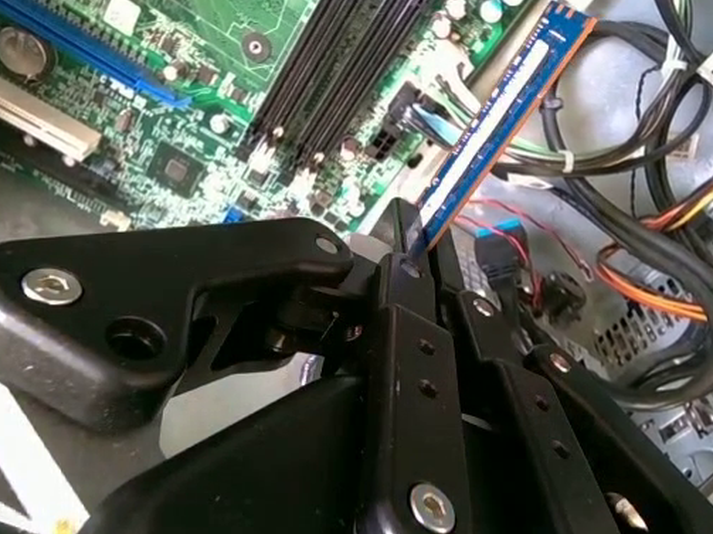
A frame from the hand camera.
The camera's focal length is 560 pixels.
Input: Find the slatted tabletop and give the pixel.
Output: I'd need a view that shows the slatted tabletop, and this one doesn't.
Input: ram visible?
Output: Yes.
